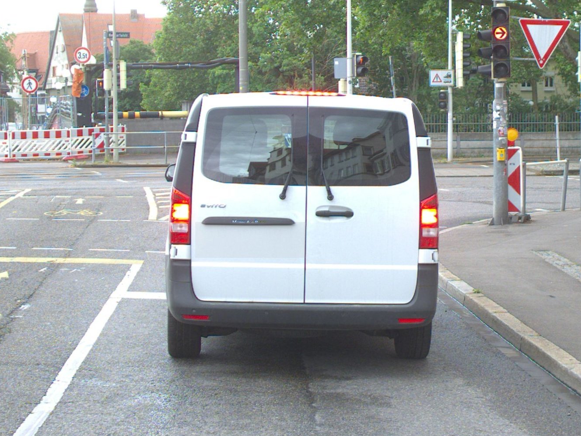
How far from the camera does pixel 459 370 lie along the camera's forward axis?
34.1 feet

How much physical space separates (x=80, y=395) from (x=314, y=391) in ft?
4.81

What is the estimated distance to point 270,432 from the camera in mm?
8196

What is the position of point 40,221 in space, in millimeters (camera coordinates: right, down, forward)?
(-3886, 48, 23450)

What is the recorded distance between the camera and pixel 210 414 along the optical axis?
28.9 ft

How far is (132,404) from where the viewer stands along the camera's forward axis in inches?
363

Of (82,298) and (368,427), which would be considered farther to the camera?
(82,298)

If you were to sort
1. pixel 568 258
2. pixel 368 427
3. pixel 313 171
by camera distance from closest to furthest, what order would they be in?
1. pixel 368 427
2. pixel 313 171
3. pixel 568 258

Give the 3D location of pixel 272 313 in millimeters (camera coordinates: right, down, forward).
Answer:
(-116, 612, 9698)

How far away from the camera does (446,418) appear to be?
8.81 meters

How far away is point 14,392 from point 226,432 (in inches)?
76.3

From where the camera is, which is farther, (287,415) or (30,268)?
(30,268)

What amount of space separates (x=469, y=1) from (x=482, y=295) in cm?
4222

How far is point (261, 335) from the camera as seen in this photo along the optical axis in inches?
380

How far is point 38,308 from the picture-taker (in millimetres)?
13512

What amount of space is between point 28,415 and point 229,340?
2078mm

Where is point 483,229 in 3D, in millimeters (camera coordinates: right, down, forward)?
(2924, 178, 22662)

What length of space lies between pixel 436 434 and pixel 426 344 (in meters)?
2.00

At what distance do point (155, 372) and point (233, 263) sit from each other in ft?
3.49

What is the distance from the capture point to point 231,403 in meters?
9.07

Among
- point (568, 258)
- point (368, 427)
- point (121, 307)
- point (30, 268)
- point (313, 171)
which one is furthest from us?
point (568, 258)

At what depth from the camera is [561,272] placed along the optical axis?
53.7 ft

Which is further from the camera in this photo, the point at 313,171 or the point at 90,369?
the point at 90,369
